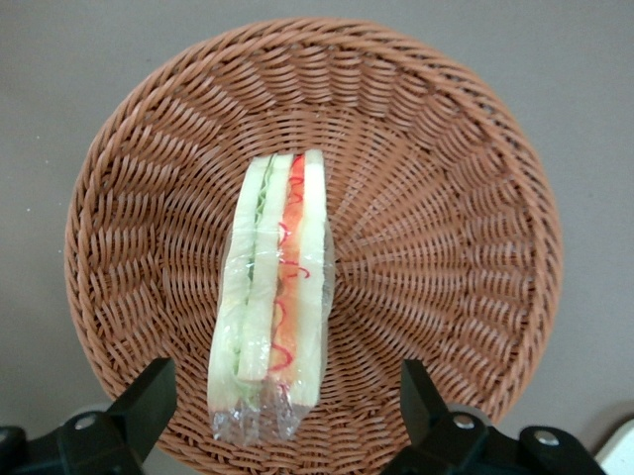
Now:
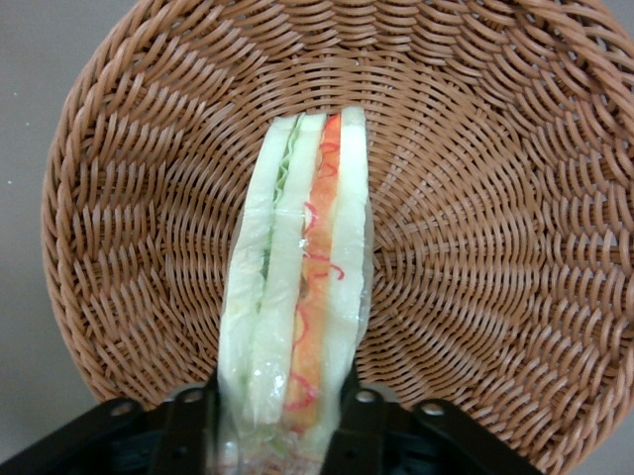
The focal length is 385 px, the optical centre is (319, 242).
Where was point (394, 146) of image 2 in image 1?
[347, 179]
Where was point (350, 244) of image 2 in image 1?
[313, 252]
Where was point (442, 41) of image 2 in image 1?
[380, 100]
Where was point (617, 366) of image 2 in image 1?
[519, 344]
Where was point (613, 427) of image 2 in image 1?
[519, 393]
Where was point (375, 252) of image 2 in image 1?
[336, 262]
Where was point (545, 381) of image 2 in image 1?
[472, 362]
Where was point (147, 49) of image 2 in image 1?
[155, 108]
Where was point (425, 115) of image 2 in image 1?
[370, 154]
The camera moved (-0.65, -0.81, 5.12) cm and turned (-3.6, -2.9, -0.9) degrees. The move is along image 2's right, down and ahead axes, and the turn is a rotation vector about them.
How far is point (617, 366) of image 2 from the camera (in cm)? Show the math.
Same point in image 1: (519, 344)
Lens distortion: small
Without the rotation = (519, 344) rotated by (3.6, 2.9, 0.9) degrees = (540, 324)
Parallax in x = 540 - 617 = -77 px
Pixels from centre = 540 - 319 = 221 px
Depth = (focal length * move right - pixels from centre * move ahead) / parallax = (385 * (-0.65) - 221 * 5.12) / (-77) = (-250.25 - 1131.52) / (-77) = -1381.77 / (-77) = 17.9 cm
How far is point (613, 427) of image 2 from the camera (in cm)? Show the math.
Same point in image 1: (519, 393)
Lens distortion: small
Without the rotation = (519, 393) rotated by (3.6, 2.9, 0.9) degrees = (537, 373)
Parallax in x = 537 - 613 = -76 px
Pixels from centre = 537 - 319 = 218 px
Depth = (focal length * move right - pixels from centre * move ahead) / parallax = (385 * (-0.65) - 218 * 5.12) / (-76) = (-250.25 - 1116.16) / (-76) = -1366.41 / (-76) = 18.0 cm
